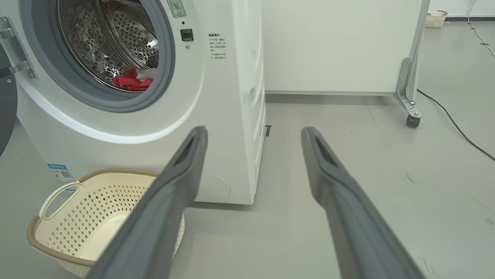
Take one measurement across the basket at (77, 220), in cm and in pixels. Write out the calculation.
Real size ≈ 23.1 cm
Endpoints: (51, 257), (114, 169)
Size in pixels = √((114 - 51)² + (257 - 169)²) = 108 px
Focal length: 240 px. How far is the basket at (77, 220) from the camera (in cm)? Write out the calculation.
Distance from the camera = focal length · real size / size in pixels = 240 · 23.1 / 108 = 51.3 cm
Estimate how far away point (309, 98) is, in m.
1.217
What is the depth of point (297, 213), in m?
0.638
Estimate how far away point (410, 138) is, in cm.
86.2
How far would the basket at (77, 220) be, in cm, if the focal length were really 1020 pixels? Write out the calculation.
Distance from the camera = focal length · real size / size in pixels = 1020 · 23.1 / 108 = 218.2 cm
